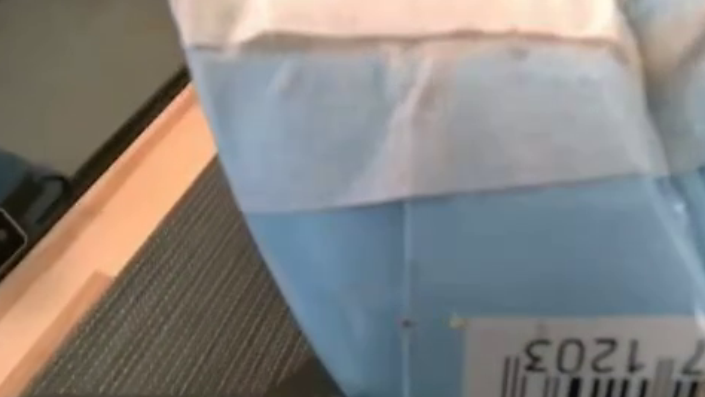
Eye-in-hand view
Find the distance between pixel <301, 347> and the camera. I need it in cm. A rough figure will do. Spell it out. thirty-five centimetres
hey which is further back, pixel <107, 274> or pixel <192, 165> pixel <192, 165>
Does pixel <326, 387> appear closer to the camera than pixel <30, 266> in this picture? yes
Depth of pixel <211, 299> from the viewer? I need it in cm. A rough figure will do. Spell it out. thirty-seven centimetres
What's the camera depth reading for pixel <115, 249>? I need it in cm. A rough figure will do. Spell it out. forty centimetres
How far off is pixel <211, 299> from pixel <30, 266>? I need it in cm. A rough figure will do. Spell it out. fourteen centimetres
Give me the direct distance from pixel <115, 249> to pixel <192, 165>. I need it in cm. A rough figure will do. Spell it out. eleven centimetres
